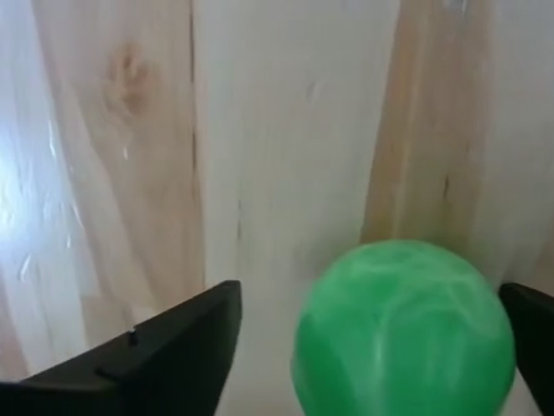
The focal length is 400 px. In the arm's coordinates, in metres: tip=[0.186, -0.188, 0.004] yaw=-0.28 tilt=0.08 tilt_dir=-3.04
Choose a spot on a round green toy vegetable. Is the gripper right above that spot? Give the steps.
Round green toy vegetable: pixel (405, 349)
Spot straight below the gripper: (373, 298)
Gap right in the picture ≈ 0.006 m
Gap up in the picture ≈ 0.003 m
Picture right, in the arm's axes = (cos(yaw), sin(yaw)) = (cos(-0.28), sin(-0.28)) = (0.961, -0.276)
Picture up, in the arm's axes = (-sin(yaw), cos(yaw)) = (0.276, 0.961)
Move = gap right × picture right + gap up × picture up = 0.006 × (0.961, -0.276) + 0.003 × (0.276, 0.961) = (0.007, 0.001) m
New position = tip + move = (0.186, -0.188) + (0.007, 0.001) = (0.193, -0.187) m
Distance to move = √(0.007² + 0.001²) = 0.007 m
Lined up (within 0.02 m)? 0.007 < 0.02, so yes
